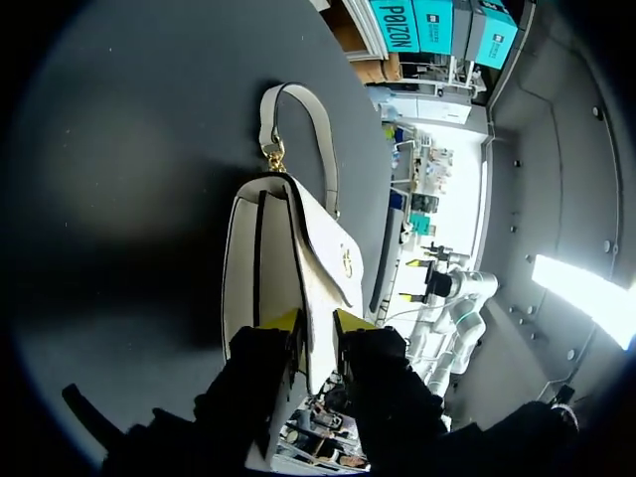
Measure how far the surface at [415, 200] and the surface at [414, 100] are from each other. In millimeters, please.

2402

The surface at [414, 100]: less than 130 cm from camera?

nope

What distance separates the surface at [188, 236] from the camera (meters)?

0.113

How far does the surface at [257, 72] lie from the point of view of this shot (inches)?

5.1

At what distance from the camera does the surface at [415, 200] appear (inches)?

186.5

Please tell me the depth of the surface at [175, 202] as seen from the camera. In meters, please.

0.101

